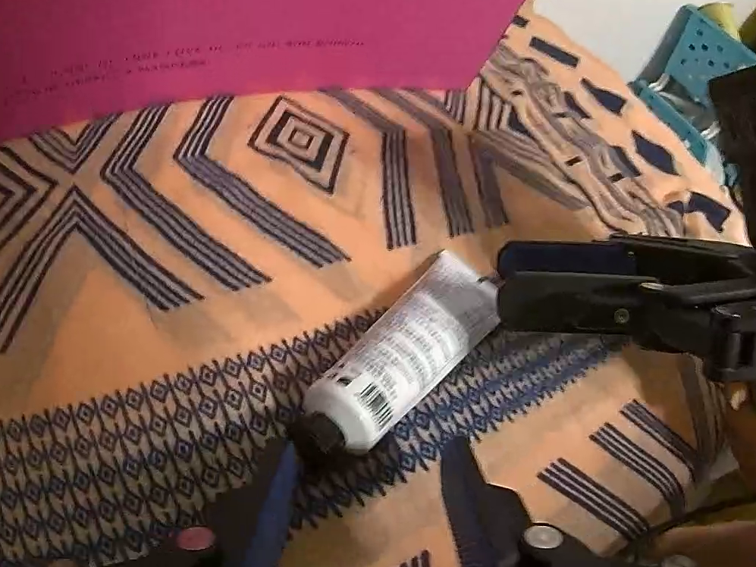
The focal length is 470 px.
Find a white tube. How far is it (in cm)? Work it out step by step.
Position in the image: (444, 314)
Endpoints: (363, 335), (425, 395)
Span in the image = √((425 - 363)² + (395 - 335)²) = 86 px
Real span ≈ 2.6 cm
Distance from the camera = focal length · real span / span in the image = 470 · 2.6 / 86 = 14.2 cm
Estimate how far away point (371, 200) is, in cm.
19.3
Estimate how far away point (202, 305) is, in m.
0.144
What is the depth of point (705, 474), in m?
0.175
